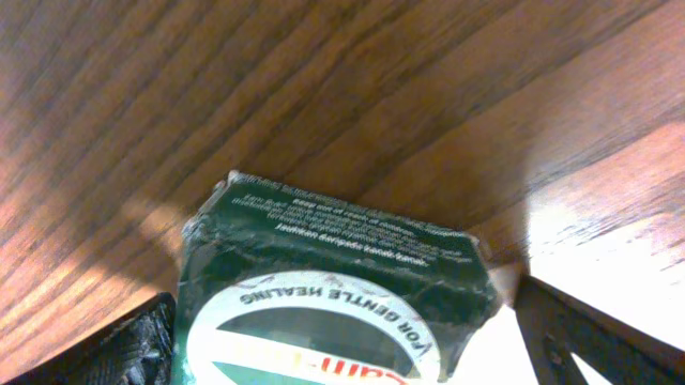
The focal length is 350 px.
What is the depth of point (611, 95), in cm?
7.3
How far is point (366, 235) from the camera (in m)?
0.075
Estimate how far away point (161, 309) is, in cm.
8.4
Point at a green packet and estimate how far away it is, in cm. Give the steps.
Location: (338, 294)
Edges: (181, 276), (497, 294)
Size in the image = √((497 - 181)² + (294 - 276)²) = 317 px
Real size ≈ 6.3 cm
Depth = focal length × real size / size in the image = 350 × 6.3 / 317 = 7.0 cm
